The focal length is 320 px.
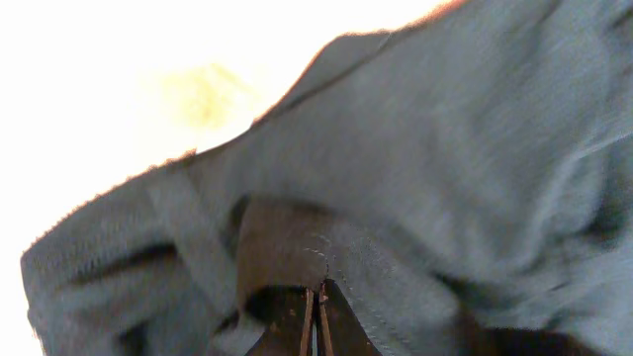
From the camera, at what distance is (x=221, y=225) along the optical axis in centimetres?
12.9

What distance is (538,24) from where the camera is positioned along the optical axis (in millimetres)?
134

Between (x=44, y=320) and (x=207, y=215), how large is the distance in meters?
0.07

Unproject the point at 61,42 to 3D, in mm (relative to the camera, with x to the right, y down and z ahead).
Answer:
(-102, -55, 127)

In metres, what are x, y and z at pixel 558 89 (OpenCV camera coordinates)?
(0.102, -0.038, 0.135)

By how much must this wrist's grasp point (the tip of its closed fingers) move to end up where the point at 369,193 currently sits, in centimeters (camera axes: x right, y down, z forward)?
(2.2, -2.8, 3.9)

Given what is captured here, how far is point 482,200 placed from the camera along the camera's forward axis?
0.452 ft

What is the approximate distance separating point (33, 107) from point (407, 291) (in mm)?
170

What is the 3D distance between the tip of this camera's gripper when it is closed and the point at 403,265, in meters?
0.06

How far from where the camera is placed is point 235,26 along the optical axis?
13.5 centimetres

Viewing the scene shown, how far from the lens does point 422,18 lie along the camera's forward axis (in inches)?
5.67

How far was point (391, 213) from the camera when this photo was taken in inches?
5.32

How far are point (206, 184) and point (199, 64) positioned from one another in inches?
1.99

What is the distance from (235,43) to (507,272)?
0.506 ft

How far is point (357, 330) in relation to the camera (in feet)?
0.20

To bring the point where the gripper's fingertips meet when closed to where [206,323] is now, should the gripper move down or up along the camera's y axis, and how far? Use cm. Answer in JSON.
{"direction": "down", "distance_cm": 2.5}

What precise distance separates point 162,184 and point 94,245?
1.38 inches

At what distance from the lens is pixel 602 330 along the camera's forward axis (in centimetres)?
15.2

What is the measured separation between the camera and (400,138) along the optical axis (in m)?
0.13

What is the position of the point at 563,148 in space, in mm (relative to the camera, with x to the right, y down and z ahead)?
(105, -13, 136)

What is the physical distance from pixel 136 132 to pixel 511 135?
159 millimetres

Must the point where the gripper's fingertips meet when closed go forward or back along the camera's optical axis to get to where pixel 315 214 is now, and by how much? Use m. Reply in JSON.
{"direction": "forward", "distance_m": 0.039}
